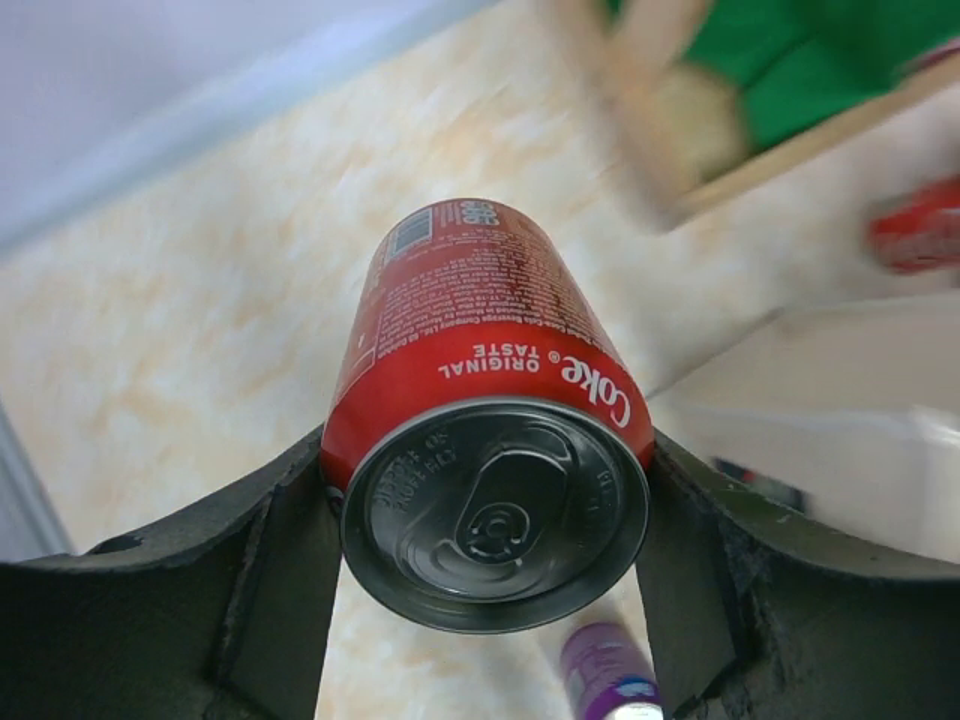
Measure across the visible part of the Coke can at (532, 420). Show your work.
Actual span: about 5.9 cm
Endpoints: (333, 404), (651, 430)
Span in the image = sqrt((651 - 333)^2 + (430 - 404)^2) = 319 px
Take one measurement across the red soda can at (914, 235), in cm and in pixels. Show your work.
Actual span: about 6.0 cm
Endpoints: (914, 194), (914, 273)
Span in the image = 273 - 194 = 79 px
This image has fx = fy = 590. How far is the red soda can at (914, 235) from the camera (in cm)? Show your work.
Distance = focal length * actual span / span in the image = 590 * 6.0 / 79 = 44.8 cm
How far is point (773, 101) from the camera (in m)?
0.447
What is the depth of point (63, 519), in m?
0.454
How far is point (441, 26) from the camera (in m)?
0.482
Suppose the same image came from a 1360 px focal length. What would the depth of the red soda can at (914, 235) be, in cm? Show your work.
Distance = focal length * actual span / span in the image = 1360 * 6.0 / 79 = 103.3 cm
